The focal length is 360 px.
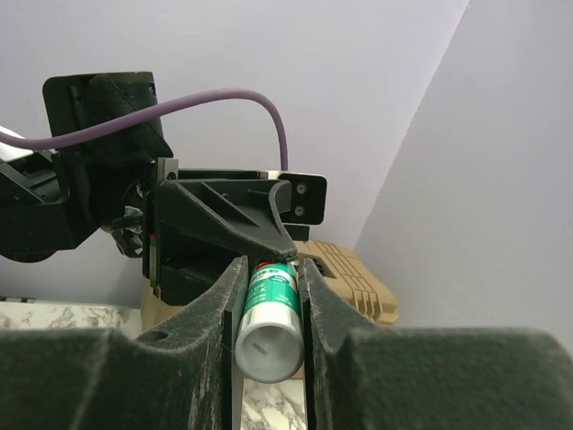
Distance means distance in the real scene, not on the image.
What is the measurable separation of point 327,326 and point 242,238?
82 millimetres

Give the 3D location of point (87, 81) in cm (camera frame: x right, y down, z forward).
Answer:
(-12.6, -8.5, 22.9)

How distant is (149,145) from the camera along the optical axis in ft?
0.83

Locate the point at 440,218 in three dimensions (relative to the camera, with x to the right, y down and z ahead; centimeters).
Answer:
(31.0, 0.8, 72.2)

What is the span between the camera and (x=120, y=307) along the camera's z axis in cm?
68.6

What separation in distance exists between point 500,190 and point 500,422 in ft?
2.29

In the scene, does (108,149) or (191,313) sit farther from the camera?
(108,149)

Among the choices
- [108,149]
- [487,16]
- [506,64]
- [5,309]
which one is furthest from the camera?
[487,16]

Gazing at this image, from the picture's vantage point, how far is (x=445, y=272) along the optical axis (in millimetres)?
691

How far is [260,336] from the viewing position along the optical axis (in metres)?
0.10

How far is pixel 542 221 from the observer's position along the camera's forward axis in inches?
21.98

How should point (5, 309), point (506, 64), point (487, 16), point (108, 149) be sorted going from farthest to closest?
point (487, 16) → point (506, 64) → point (5, 309) → point (108, 149)

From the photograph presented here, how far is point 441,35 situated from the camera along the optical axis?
0.77 m

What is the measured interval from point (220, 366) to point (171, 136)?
61.3 centimetres

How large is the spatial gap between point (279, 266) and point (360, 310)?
1.730 feet

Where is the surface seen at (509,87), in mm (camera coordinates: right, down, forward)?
(403, -230, 642)

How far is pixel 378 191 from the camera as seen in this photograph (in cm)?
87.8

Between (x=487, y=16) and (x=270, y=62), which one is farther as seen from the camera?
(x=487, y=16)

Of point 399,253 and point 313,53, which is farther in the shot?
point 399,253

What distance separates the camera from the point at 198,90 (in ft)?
2.06

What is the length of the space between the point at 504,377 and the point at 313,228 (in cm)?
82.2

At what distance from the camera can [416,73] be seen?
2.563 feet

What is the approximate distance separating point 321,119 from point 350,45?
0.15 m
